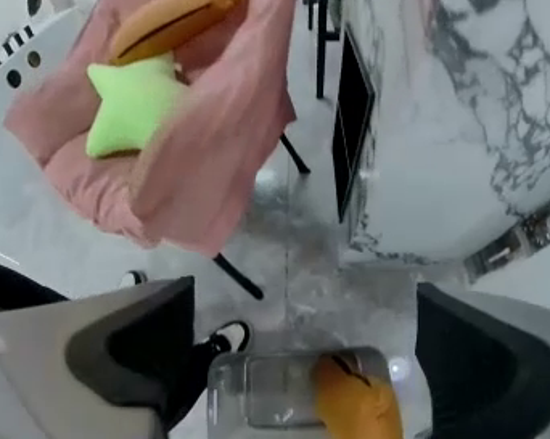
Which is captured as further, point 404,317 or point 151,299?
point 404,317

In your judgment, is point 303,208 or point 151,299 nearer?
point 151,299

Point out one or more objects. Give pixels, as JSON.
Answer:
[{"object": "clear storage bin", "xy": [256, 407]}]

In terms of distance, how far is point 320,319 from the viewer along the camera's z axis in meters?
0.73

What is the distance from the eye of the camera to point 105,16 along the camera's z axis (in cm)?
46.5

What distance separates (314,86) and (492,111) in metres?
1.18

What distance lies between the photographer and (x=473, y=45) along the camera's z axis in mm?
126

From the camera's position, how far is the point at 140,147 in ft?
1.70

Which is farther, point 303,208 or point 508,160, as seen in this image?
point 303,208

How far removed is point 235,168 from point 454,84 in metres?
0.35

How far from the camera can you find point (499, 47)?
120 mm

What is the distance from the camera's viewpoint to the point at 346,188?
51.7 cm

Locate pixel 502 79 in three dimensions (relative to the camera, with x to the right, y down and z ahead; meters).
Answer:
(0.217, -0.123, 0.146)

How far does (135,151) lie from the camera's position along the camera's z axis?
0.55 meters

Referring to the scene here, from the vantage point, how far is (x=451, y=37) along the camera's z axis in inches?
4.94

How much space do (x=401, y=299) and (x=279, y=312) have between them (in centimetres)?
38.3

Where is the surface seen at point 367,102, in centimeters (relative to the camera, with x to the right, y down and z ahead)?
(13.2, -16.6, 30.3)

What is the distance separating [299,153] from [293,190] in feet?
0.61
